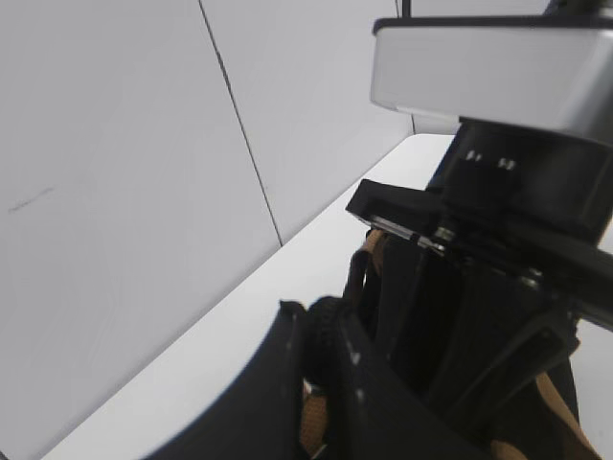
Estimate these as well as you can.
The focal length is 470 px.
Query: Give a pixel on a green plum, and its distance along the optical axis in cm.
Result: Not visible.
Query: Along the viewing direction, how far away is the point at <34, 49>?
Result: Approx. 45 cm.
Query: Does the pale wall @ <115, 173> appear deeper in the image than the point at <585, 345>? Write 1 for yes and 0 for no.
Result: 1
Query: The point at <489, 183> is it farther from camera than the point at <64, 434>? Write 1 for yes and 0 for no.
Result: 0
